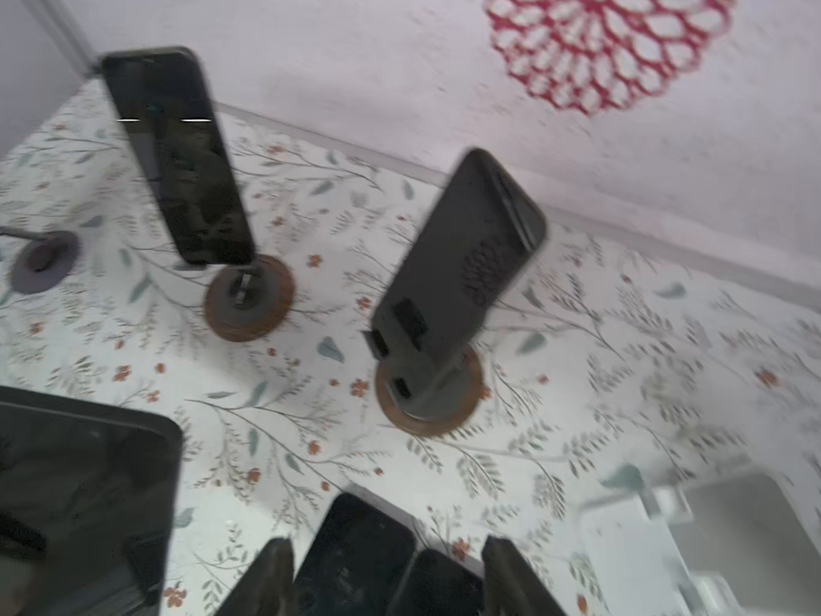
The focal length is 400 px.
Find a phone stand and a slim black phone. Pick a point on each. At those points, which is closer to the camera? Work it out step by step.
Phone stand: at (252, 293), depth ≈ 39.5 cm
Slim black phone: at (156, 84), depth ≈ 26.5 cm
Depths: 26.5 < 39.5
Closer to the camera: slim black phone
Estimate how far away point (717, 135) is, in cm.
31.8
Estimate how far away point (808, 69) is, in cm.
26.2
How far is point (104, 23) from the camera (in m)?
0.572
